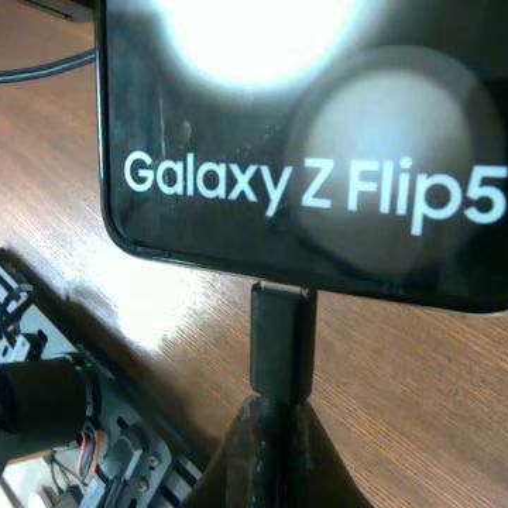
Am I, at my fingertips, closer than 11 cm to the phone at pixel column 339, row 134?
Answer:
Yes
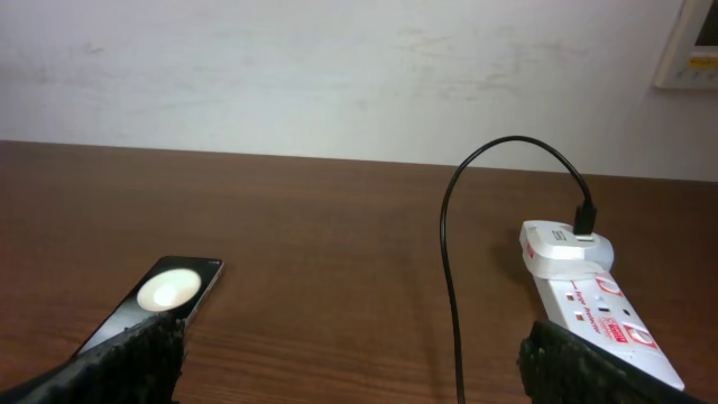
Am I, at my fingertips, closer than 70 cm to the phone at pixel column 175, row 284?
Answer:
Yes
